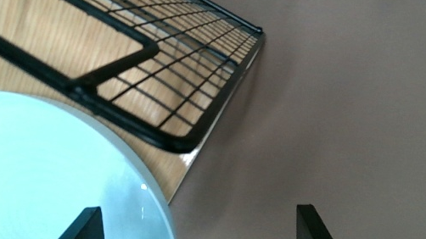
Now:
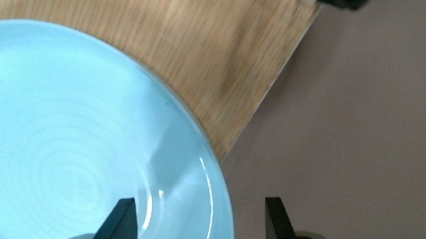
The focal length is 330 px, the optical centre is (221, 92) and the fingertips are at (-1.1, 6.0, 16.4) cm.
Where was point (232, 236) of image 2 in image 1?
out of view
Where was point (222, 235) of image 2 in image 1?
out of view
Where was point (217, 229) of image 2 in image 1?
out of view
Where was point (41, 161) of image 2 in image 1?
[18, 200]
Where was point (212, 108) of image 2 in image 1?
[159, 157]
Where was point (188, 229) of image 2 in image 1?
out of view
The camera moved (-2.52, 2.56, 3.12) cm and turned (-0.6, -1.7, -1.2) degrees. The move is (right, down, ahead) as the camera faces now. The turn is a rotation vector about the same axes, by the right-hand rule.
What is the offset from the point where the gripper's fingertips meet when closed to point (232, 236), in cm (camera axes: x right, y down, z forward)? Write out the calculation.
Same point in image 1: out of view, so can't triangulate
Depth by eye ≈ 14.6 cm
Right of the camera = (x - centre x) · depth / focal length = (232 - 221) · 14.6 / 330 = 0.5 cm
Down from the camera = (y - centre y) · depth / focal length = (236 - 92) · 14.6 / 330 = 6.4 cm
Offset = (right, down, depth) - fingertips = (0.5, 6.4, 14.6) - (-1.1, 6.0, 16.4) = (1.6, 0.4, -1.8) cm
Is that point where the fingertips would close? yes
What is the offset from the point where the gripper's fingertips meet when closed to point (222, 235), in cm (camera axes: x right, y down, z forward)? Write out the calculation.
Same point in image 1: out of view, so can't triangulate
Depth by eye ≈ 15.2 cm
Right of the camera = (x - centre x) · depth / focal length = (222 - 221) · 15.2 / 330 = 0.0 cm
Down from the camera = (y - centre y) · depth / focal length = (235 - 92) · 15.2 / 330 = 6.6 cm
Offset = (right, down, depth) - fingertips = (0.0, 6.6, 15.2) - (-1.1, 6.0, 16.4) = (1.1, 0.6, -1.2) cm
Is that point where the fingertips would close? yes
